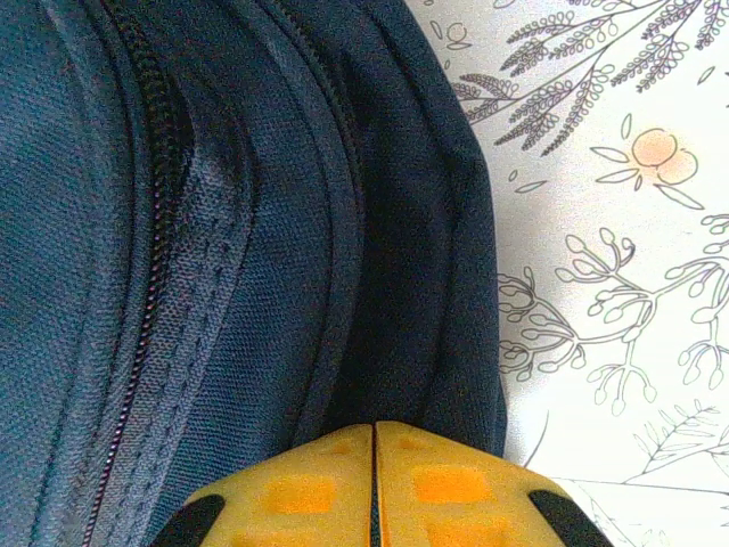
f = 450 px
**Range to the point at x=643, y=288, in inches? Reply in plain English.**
The point at x=643, y=288 appears at a camera distance of 4.9 inches.

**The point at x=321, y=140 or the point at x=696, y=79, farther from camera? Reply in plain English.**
As for the point at x=321, y=140 and the point at x=696, y=79, the farther away is the point at x=696, y=79.

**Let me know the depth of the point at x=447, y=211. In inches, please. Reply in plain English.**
Relative to the camera, the point at x=447, y=211 sits at a depth of 4.2 inches.

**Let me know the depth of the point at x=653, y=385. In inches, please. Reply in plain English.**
The point at x=653, y=385 lies at roughly 4.9 inches from the camera.

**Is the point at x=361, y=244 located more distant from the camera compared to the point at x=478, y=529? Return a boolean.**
true

